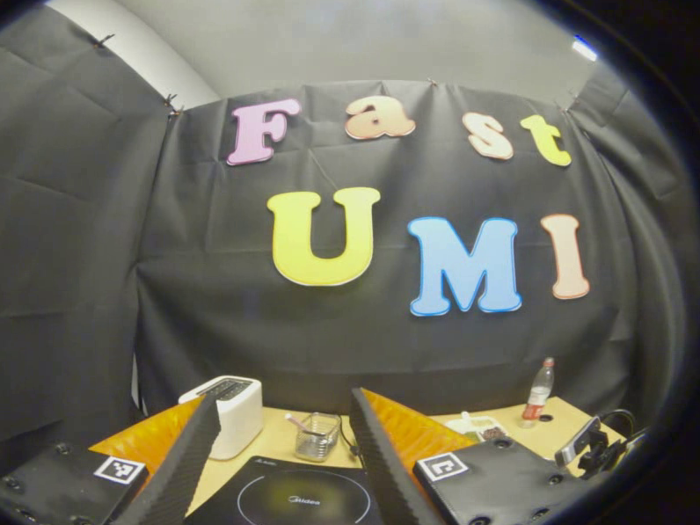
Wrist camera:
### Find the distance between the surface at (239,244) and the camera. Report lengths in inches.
33.7 in

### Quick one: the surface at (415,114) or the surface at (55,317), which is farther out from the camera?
the surface at (415,114)

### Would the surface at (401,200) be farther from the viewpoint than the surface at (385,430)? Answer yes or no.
yes

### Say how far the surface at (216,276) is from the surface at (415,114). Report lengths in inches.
40.6 in

